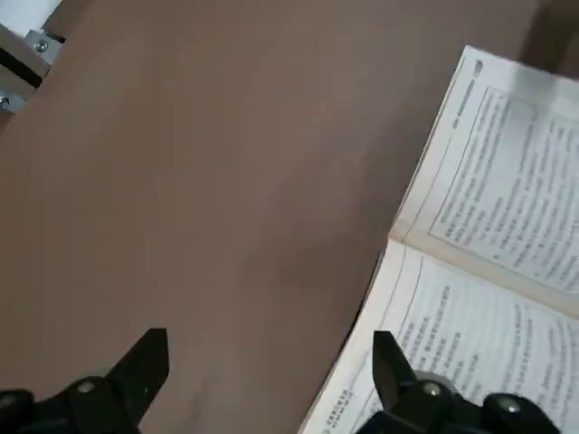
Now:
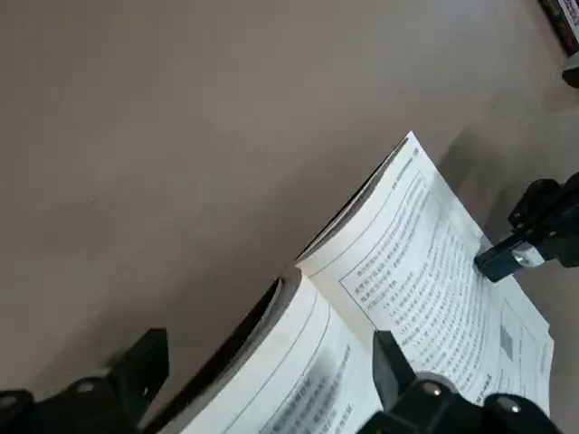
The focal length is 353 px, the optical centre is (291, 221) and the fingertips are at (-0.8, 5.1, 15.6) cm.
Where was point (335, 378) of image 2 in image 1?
[436, 316]
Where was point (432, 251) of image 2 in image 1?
[527, 162]
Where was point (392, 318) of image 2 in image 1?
[493, 246]
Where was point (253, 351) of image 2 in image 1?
[360, 317]
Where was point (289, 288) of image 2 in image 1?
[381, 258]
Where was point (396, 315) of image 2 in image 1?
[496, 241]
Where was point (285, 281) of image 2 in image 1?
[380, 252]
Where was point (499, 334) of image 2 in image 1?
out of view
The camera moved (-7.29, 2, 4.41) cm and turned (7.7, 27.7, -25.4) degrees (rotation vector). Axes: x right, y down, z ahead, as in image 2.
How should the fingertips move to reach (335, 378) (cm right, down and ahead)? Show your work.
Match in image 1: (436, 316)
Lens distortion: small
Without the rotation = (436, 316) rotated by (-7.7, -27.7, 25.4) degrees = (201, 379)
Disparity in x = 201 − 335 = -134 px
Pixels from centre = 201 − 291 = -90 px
Depth = (focal length × move right − pixels from centre × move ahead) / disparity = (353 × (-7.29) − (-90) × 4.41) / (-134) = (-2573.37 − (-396.9)) / (-134) = -2176.47 / (-134) = 16.2 cm
Right of the camera = (x − centre x) × depth / focal length = (335 − 291) × 16.2 / 353 = 2.0 cm
Down from the camera = (y − centre y) × depth / focal length = (378 − 221) × 16.2 / 353 = 7.2 cm
Offset = (right, down, depth) − fingertips = (2.0, 7.2, 16.2) − (-0.8, 5.1, 15.6) = (2.8, 2.1, 0.6) cm
Would closing now pinch that exact spot? no
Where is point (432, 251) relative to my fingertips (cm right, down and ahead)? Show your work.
Match in image 1: (527, 162)
Lens distortion: small
Without the rotation = (527, 162) rotated by (-7.7, -27.7, 25.4) degrees = (325, 270)
Disparity in x = 325 − 432 = -107 px
Pixels from centre = 325 − 291 = 34 px
Depth = (focal length × move right − pixels from centre × move ahead) / disparity = (353 × (-7.29) − 34 × 4.41) / (-107) = (-2573.37 − 149.94) / (-107) = -2723.31 / (-107) = 25.5 cm
Right of the camera ≈ 10.3 cm
Down from the camera ≈ 2.2 cm
Offset = (right, down, depth) − fingertips = (10.3, 2.2, 25.5) − (-0.8, 5.1, 15.6) = (11.1, -2.9, 9.9) cm
Would closing now pinch that exact spot? no
